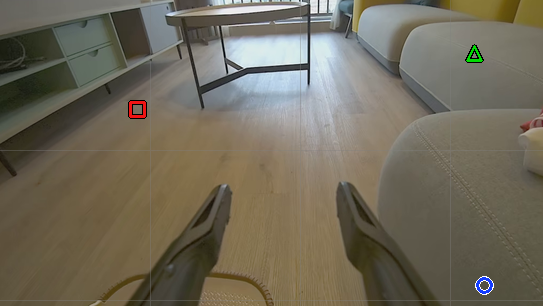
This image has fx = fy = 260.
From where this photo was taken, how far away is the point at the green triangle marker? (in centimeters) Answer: 87.8
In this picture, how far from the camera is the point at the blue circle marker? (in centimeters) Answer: 25.1
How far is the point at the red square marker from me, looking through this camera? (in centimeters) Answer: 158.5
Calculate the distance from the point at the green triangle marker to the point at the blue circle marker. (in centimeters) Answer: 93.4
